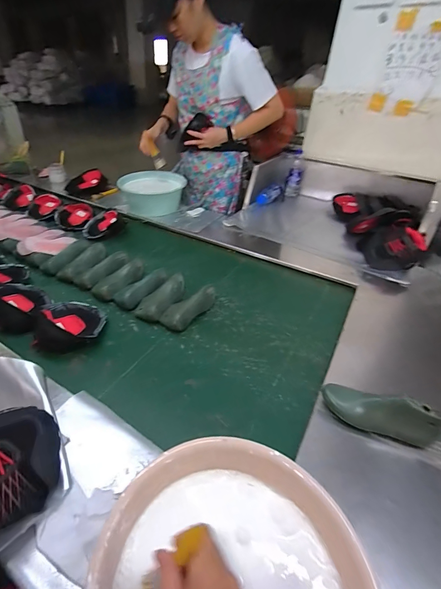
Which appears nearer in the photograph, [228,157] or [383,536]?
[383,536]

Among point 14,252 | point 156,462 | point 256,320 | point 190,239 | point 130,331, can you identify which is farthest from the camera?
point 190,239

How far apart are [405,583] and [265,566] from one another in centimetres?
21.6

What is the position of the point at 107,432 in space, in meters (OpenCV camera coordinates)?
(-0.217, 0.256, 0.585)

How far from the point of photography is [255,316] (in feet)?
3.146

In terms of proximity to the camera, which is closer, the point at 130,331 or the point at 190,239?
the point at 130,331

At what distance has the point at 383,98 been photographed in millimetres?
1415

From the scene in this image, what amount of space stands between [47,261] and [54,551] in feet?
2.770

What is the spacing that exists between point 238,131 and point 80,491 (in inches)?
52.37

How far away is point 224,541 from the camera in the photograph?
430 millimetres

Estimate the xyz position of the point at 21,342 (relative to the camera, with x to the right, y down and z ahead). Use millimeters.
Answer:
(-520, 121, 774)

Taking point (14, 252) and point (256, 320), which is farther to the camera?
point (14, 252)

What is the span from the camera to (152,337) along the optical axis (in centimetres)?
84.6

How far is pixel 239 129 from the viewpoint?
1.313m

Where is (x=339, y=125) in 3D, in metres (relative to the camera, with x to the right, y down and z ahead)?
(0.552, -0.810, 1.540)

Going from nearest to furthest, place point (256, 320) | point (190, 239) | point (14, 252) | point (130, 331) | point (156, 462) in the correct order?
point (156, 462), point (130, 331), point (256, 320), point (14, 252), point (190, 239)

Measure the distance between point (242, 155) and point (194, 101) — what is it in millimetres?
316

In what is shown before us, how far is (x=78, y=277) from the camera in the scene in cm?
97.7

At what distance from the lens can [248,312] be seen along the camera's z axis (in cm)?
97.4

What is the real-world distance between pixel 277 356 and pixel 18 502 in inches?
23.69

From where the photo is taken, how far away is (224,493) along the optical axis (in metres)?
0.467

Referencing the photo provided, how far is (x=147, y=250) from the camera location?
1.213 m

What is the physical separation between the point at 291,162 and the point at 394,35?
609 millimetres
